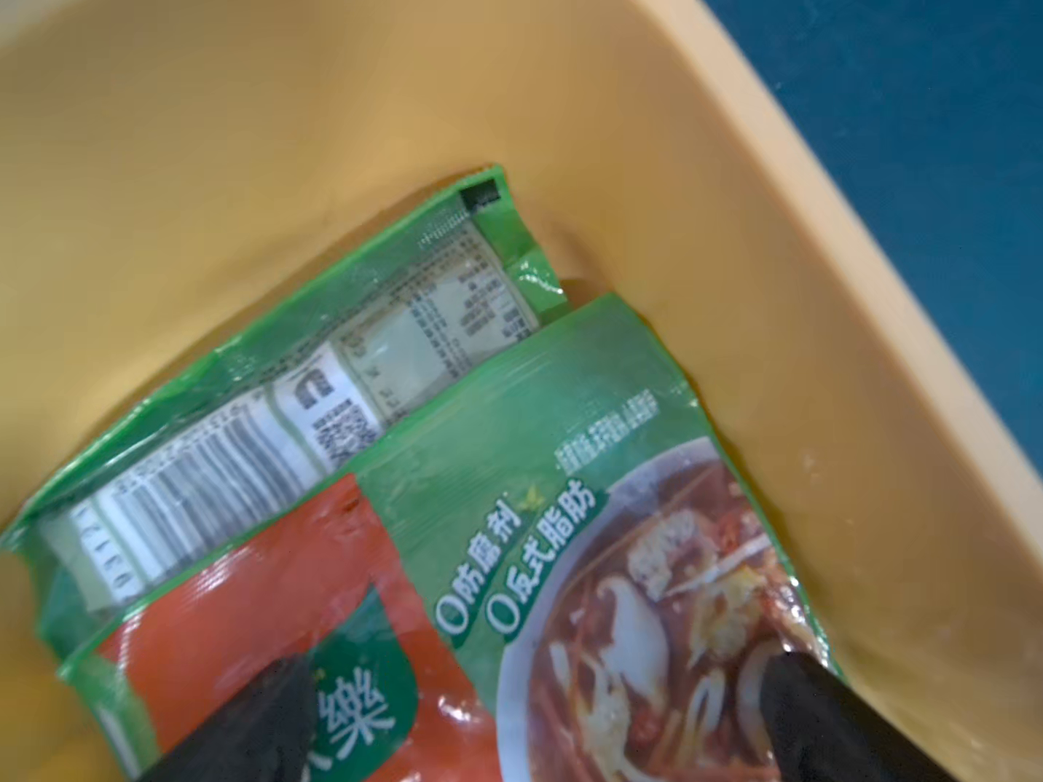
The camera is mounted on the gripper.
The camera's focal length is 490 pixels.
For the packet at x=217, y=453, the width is 3.1 cm.
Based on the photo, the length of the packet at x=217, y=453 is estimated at 11.4 cm.
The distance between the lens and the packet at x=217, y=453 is 9.2 cm.
